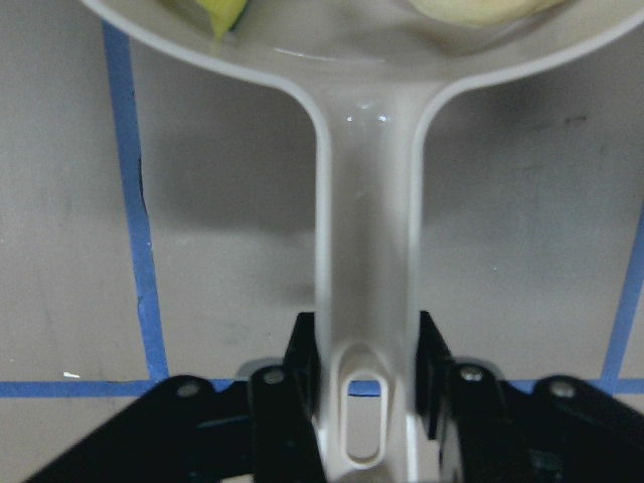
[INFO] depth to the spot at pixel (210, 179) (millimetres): 209
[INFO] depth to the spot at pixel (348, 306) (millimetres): 151
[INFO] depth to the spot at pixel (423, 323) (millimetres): 143
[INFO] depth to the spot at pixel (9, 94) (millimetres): 197
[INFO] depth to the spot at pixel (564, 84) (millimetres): 205
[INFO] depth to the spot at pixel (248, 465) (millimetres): 107
